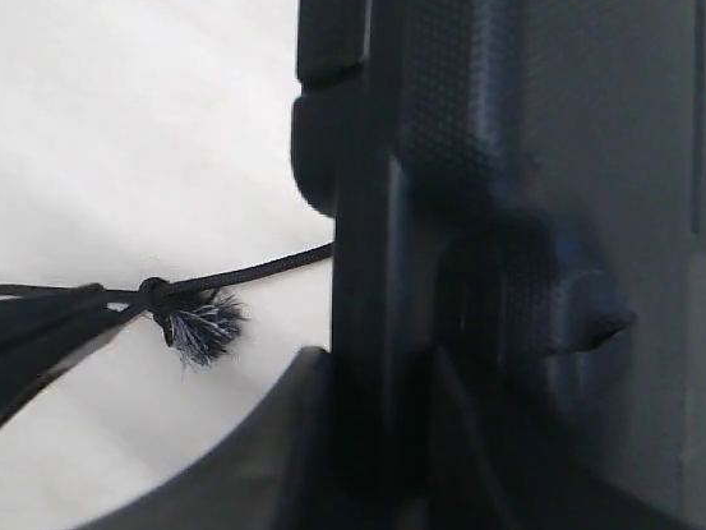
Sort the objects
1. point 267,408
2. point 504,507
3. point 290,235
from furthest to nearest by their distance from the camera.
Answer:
point 290,235
point 267,408
point 504,507

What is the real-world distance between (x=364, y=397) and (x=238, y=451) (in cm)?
2.9

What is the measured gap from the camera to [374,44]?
104mm

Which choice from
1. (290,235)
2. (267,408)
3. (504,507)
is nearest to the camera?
(504,507)

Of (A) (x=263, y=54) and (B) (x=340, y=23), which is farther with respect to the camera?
(A) (x=263, y=54)

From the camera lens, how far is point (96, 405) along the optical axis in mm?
352

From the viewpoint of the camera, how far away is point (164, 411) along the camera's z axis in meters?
0.342

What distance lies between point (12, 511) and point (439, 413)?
0.359m

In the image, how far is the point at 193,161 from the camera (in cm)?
34.5

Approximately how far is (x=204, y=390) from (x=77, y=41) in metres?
0.213

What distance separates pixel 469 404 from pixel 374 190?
3.7cm

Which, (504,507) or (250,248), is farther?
(250,248)

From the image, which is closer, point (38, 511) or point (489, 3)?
point (489, 3)

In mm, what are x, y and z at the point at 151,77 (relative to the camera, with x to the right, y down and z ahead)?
(-113, -105, 353)

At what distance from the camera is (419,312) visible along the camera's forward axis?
0.349 feet

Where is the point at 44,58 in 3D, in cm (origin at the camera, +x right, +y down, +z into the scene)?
(-18.0, -12.1, 36.9)

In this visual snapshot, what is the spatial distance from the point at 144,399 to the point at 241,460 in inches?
11.42

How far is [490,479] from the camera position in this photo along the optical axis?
0.072 metres

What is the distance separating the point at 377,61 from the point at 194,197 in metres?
0.256

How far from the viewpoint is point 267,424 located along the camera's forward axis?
86mm

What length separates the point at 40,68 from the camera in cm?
37.0

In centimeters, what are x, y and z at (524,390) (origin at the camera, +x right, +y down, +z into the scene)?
(2.9, 2.1, 10.9)

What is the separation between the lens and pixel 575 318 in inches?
4.29
